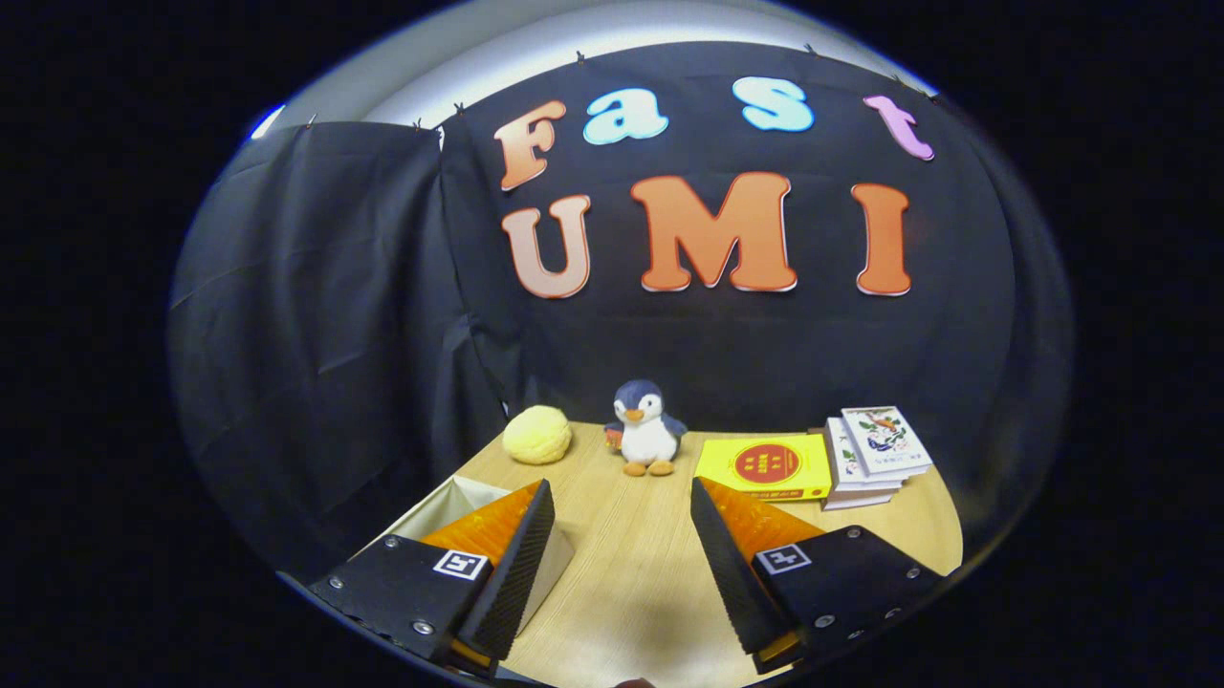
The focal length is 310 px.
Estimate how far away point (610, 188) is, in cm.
69.4
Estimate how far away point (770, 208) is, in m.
0.564
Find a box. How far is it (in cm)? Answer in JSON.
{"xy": [461, 495], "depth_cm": 44.0}
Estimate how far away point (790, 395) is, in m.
0.723
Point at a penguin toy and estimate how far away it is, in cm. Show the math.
Position in the image: (647, 431)
Opposite edges: (618, 421), (678, 440)
Size in pixels = sqrt((678 - 618)**2 + (440 - 421)**2) = 63 px
True size ~ 13.6 cm
Depth = focal length * true size / size in pixels = 310 * 13.6 / 63 = 66.9 cm
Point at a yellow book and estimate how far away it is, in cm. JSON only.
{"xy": [775, 466], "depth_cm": 51.5}
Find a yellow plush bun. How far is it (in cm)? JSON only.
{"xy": [533, 438], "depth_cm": 66.4}
